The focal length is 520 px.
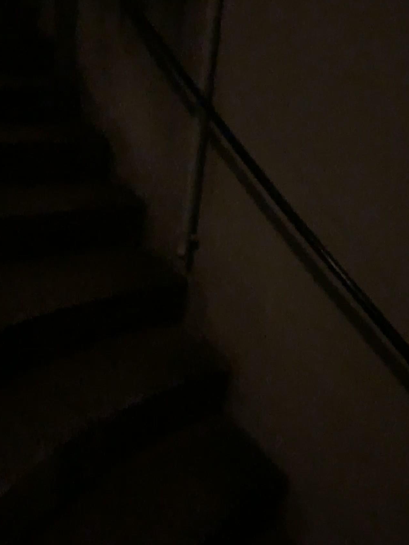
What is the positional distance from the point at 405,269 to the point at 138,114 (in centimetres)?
124

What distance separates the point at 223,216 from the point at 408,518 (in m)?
0.95

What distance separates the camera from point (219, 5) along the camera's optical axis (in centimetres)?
149

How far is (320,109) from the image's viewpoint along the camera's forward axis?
1.25 metres

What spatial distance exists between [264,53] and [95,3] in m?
1.12

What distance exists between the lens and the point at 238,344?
164cm

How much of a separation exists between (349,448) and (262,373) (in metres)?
0.35

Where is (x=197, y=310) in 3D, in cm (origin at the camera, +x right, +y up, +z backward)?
(-3, -13, -182)

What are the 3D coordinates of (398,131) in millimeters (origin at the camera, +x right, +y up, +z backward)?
(407, 296, -1088)

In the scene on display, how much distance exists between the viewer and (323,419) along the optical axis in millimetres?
1370

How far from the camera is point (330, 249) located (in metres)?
1.28

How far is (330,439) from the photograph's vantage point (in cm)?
136

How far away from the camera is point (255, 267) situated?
1534mm

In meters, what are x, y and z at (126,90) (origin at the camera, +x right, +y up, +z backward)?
(-0.30, 0.70, -2.00)

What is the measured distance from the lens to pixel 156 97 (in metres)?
1.85

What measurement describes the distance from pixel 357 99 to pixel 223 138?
51cm

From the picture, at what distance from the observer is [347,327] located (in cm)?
127
